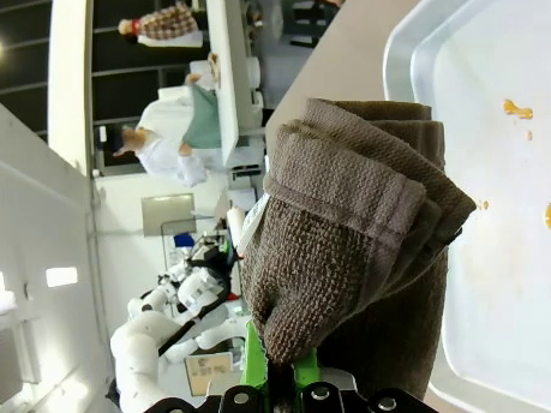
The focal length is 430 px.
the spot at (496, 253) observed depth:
326 mm
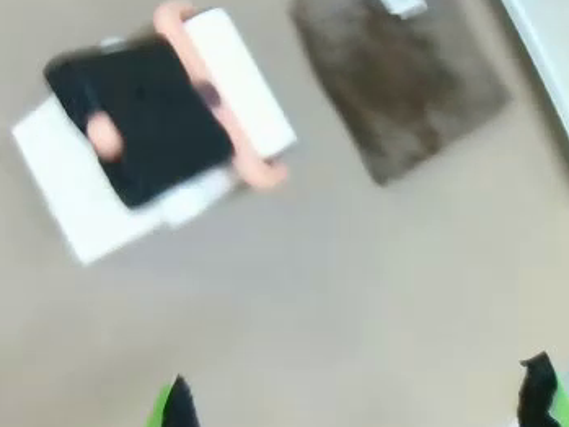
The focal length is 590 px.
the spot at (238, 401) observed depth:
413 mm
